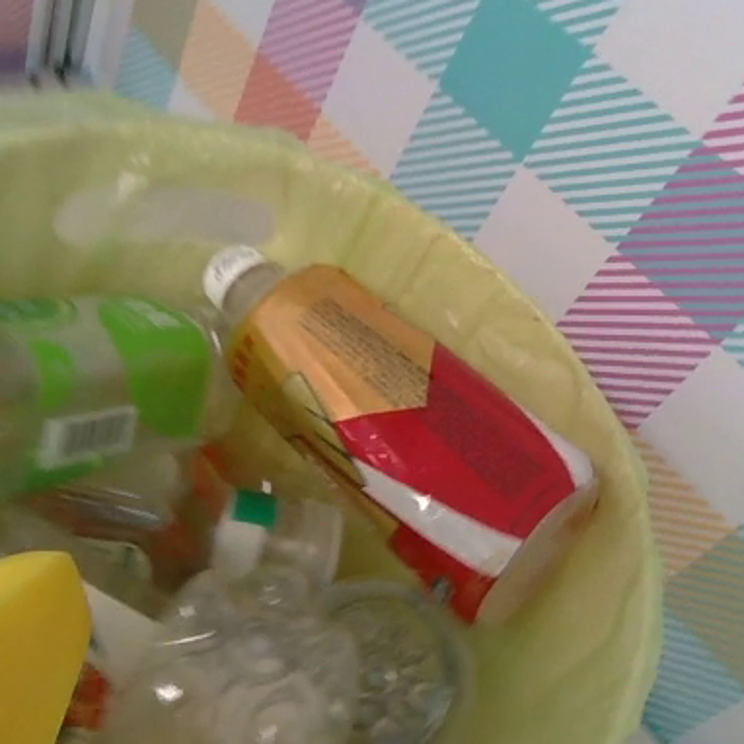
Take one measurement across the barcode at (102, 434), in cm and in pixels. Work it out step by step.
True size ≈ 3.2 cm
Opposite edges: (44, 445), (134, 428)
Size in the image = √((134 − 44)² + (445 − 428)²) = 92 px
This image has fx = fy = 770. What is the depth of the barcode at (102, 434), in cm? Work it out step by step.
Distance = focal length × true size ÷ size in the image = 770 × 3.2 ÷ 92 = 26.8 cm
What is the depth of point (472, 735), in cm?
24.9
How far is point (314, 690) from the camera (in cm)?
18.2
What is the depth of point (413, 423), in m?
0.257
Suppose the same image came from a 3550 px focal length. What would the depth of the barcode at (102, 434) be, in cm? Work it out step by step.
Distance = focal length × true size ÷ size in the image = 3550 × 3.2 ÷ 92 = 123.5 cm
